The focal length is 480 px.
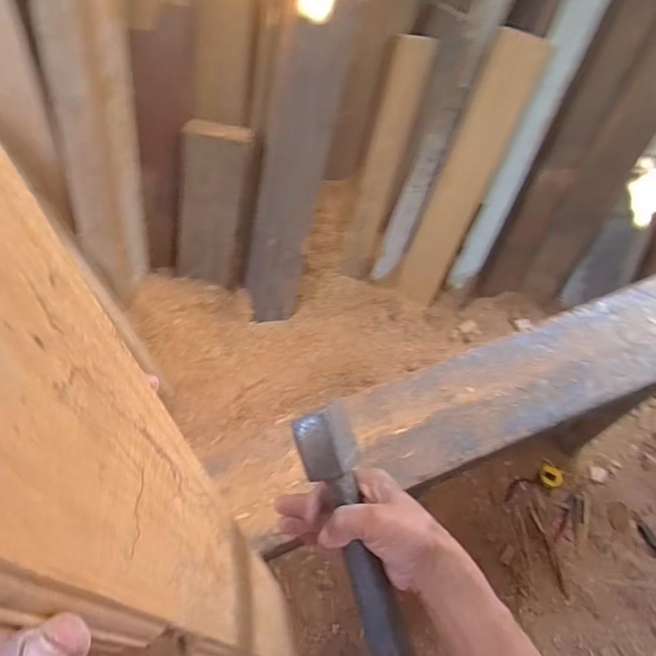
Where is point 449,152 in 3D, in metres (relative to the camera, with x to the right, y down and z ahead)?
(0.291, -0.421, 1.154)

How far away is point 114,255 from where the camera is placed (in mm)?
915

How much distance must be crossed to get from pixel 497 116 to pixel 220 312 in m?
0.77

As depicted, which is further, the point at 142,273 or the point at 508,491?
the point at 508,491

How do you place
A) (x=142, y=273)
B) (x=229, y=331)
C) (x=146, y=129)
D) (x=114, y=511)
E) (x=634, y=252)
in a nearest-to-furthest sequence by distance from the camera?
(x=114, y=511), (x=146, y=129), (x=142, y=273), (x=229, y=331), (x=634, y=252)

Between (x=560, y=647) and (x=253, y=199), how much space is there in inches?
50.91

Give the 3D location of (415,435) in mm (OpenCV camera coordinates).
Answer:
(142, 174, 788)

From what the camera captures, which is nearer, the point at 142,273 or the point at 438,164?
the point at 142,273

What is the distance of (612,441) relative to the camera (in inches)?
55.62

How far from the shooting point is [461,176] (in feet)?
3.85

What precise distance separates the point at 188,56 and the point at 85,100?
209mm

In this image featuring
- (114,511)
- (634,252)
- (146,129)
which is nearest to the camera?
(114,511)

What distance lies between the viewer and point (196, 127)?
2.899 ft

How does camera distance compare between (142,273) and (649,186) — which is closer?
(142,273)

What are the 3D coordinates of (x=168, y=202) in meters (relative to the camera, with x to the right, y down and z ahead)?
(-0.334, -0.263, 1.002)

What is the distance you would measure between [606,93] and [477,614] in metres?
1.13

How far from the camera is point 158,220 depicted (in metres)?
1.02

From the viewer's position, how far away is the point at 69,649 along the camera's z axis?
14.7 centimetres

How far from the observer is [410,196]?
1.22 meters

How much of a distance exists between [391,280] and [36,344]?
4.137ft

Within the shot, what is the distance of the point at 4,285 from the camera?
131mm

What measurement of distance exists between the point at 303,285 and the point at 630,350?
72.5cm

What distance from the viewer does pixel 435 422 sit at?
79.6 cm
